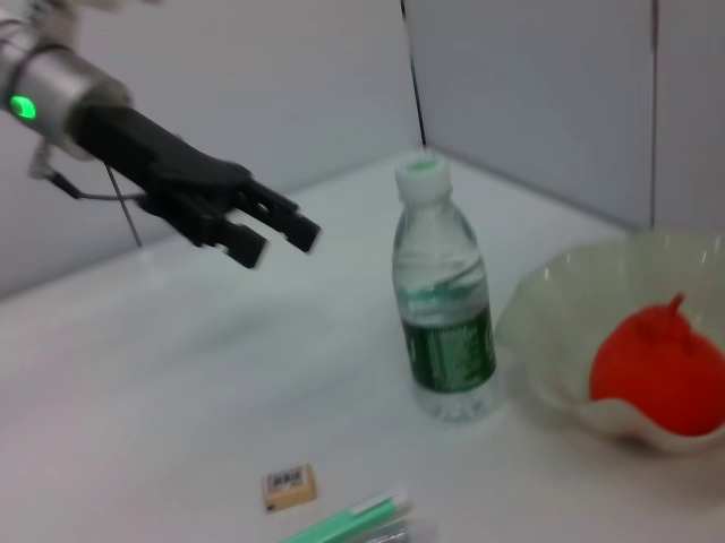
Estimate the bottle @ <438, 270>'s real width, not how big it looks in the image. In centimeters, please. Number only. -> 5.7
